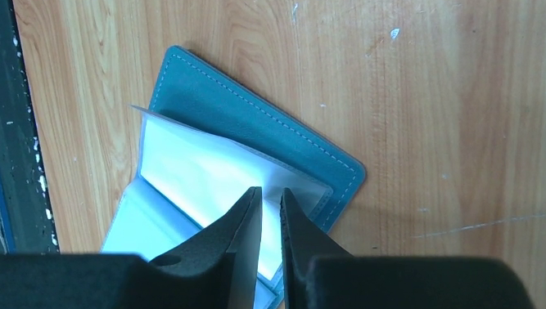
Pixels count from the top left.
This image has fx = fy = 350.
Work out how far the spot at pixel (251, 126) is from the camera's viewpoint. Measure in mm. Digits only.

153

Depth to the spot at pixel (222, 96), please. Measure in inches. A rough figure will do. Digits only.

6

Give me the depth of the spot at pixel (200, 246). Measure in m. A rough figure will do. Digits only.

0.09

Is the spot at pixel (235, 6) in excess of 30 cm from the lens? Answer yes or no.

no

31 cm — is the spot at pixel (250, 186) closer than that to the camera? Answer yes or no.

yes

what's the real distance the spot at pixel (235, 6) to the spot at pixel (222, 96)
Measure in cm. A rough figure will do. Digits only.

4

